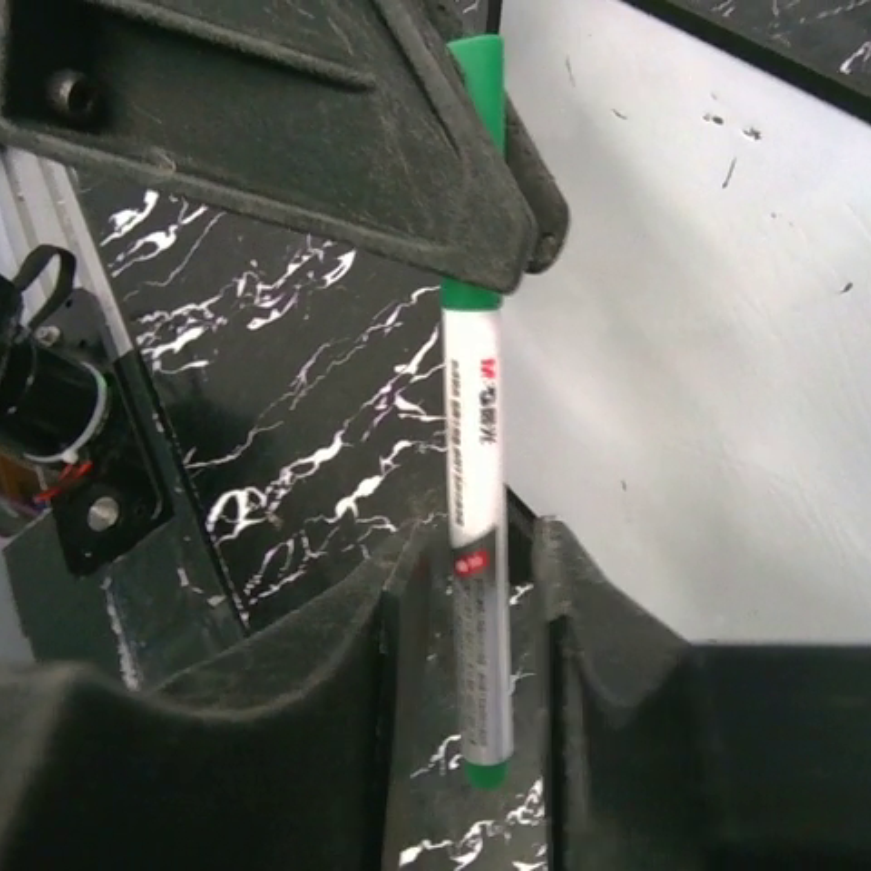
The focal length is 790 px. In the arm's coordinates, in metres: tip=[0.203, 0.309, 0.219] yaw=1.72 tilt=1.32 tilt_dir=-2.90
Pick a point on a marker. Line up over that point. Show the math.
Marker: pixel (472, 398)
Where the gripper would land: (479, 537)
Gap right in the picture ≈ 0.009 m
Gap up in the picture ≈ 0.015 m
Picture right, in the arm's axes = (cos(yaw), sin(yaw)) = (cos(1.72), sin(1.72)) = (-0.149, 0.989)
Picture up, in the arm's axes = (-sin(yaw), cos(yaw)) = (-0.989, -0.149)
Move = gap right * picture right + gap up * picture up = 0.009 * (-0.149, 0.989) + 0.015 * (-0.989, -0.149) = (-0.016, 0.007) m
Target = tip + move = (0.203, 0.309) + (-0.016, 0.007) = (0.187, 0.316) m
Distance to move = sqrt((-0.016)^2 + 0.007^2) = 0.017 m
Already lined up (within 0.02 m)? 0.017 < 0.02, so yes
